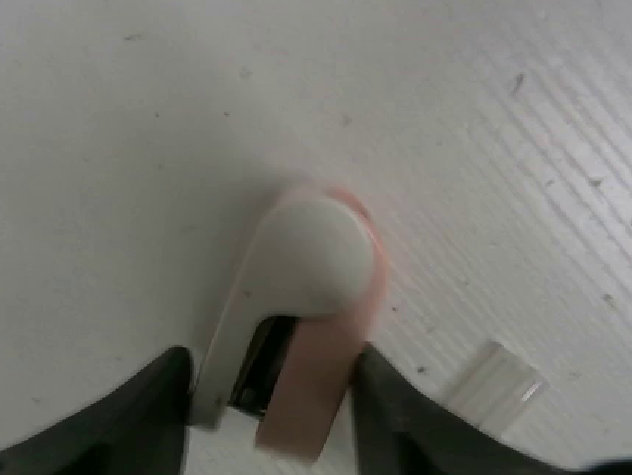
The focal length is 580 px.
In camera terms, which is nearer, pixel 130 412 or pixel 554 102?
pixel 130 412

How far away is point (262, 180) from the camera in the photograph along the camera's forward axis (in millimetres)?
147

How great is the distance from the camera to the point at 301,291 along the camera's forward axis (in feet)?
0.411

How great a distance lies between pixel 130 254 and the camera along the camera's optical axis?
0.152 meters

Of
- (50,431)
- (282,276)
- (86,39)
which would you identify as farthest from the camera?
(86,39)

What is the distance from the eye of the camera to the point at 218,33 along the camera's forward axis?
144mm

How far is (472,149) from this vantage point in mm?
143

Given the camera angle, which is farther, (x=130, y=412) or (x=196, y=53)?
(x=196, y=53)

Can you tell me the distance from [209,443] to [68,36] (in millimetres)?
113

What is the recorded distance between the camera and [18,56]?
0.148 metres

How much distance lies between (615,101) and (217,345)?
10.7 centimetres

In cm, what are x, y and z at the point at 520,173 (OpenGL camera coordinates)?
(4.9, 1.5, -14.3)

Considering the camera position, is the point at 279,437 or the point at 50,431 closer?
the point at 50,431

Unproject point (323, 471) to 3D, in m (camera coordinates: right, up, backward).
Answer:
(0.002, -0.064, -0.155)

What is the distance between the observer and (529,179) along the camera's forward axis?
143 millimetres

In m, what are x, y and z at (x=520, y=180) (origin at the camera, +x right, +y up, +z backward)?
(0.049, 0.013, -0.143)

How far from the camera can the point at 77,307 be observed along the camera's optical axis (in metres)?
0.155

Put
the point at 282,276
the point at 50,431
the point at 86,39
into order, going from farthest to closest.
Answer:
the point at 86,39
the point at 282,276
the point at 50,431

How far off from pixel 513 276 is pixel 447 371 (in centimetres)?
2.9

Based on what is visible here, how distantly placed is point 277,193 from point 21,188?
0.069m

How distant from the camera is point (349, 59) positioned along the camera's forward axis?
142 mm

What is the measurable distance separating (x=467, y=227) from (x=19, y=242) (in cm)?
11.8

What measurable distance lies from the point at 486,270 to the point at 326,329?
0.149 feet
